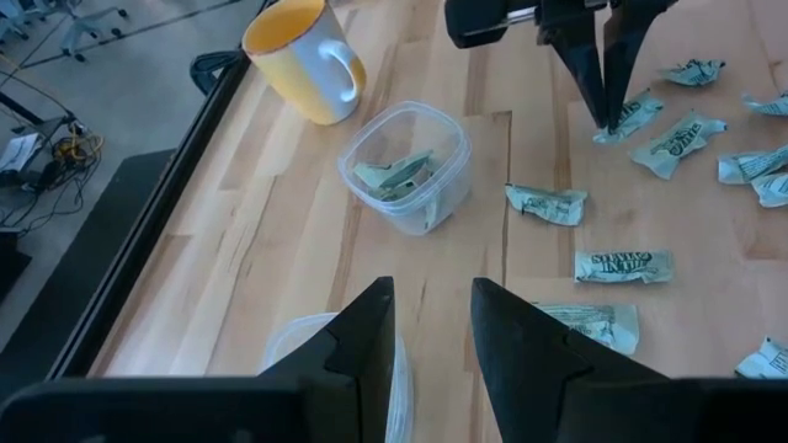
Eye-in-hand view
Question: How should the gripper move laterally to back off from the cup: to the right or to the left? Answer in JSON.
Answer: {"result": "right"}

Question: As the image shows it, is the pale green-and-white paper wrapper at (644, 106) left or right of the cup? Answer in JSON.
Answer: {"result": "right"}

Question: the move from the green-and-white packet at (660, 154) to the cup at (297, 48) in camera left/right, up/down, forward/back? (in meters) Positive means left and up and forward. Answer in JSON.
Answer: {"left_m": 0.258, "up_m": 0.099, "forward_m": 0.066}

